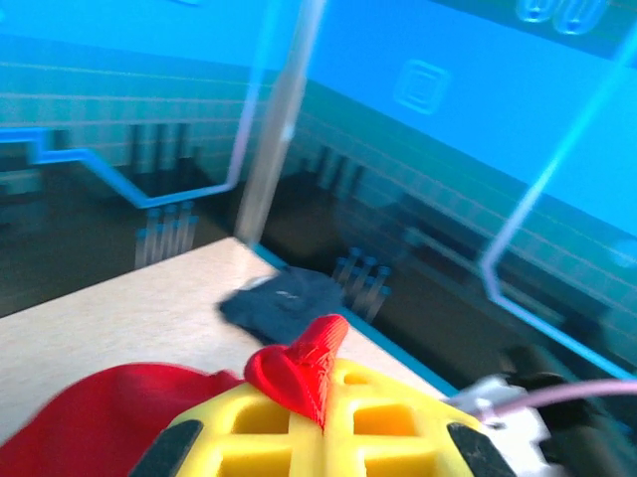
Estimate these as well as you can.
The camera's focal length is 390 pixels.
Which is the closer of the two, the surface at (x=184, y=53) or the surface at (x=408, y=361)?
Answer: surface at (x=184, y=53)
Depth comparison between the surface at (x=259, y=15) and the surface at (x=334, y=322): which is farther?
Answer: surface at (x=259, y=15)
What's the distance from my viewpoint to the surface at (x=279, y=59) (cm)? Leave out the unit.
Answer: 75.6
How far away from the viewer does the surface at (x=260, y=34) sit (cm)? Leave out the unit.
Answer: 68.9
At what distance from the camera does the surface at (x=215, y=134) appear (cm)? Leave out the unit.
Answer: 73.0
